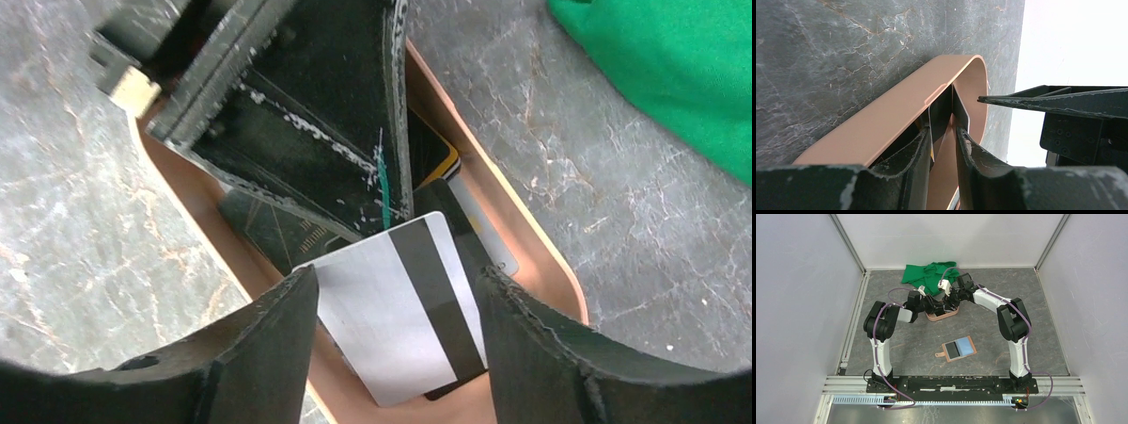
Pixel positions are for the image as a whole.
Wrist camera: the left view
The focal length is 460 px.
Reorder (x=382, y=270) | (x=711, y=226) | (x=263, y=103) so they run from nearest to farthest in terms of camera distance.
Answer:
(x=263, y=103) < (x=382, y=270) < (x=711, y=226)

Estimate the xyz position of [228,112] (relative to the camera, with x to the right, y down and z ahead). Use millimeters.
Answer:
(-39, -26, 125)

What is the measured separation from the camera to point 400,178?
0.470 ft

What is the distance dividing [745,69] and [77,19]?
0.900ft

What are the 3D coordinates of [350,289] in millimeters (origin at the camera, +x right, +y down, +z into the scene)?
(-8, 26, 154)

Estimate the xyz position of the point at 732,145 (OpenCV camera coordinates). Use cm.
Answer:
(14.7, -2.8, 18.1)

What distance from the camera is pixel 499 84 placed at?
0.205 metres

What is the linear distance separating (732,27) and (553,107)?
7.0 cm

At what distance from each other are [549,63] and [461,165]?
0.063 m

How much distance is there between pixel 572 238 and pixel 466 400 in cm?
8.5

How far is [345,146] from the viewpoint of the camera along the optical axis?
0.135m

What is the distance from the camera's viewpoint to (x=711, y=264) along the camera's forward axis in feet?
0.652

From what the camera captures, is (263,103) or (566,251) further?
(566,251)

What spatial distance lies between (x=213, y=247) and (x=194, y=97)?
6.6 cm

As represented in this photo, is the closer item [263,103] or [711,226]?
[263,103]

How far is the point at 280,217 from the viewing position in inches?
7.45

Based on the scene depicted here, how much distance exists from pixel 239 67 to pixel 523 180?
0.136 meters

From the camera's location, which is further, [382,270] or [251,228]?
[251,228]

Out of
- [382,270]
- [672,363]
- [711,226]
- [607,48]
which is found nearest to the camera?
[672,363]

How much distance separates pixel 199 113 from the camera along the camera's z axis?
11.3 cm

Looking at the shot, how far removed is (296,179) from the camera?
0.451ft

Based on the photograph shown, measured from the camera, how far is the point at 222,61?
0.108m

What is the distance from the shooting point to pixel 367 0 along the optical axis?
0.383 ft
